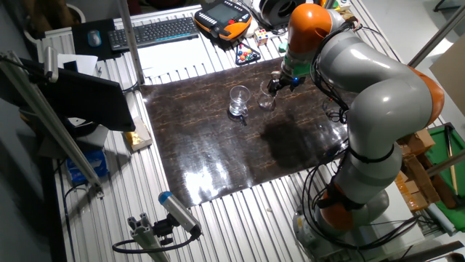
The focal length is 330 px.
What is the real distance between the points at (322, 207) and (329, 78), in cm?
38.1
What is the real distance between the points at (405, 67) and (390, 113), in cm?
16.6
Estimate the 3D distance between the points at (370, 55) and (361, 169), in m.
0.284
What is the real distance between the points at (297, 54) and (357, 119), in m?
0.406
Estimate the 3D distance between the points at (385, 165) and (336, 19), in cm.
46.7
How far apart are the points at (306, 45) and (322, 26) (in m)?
0.073
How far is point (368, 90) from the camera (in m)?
0.734
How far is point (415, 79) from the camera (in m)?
0.728
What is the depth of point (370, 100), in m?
0.712
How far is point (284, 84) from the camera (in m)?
1.248
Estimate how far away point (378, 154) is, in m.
0.765
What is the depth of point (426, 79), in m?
0.738
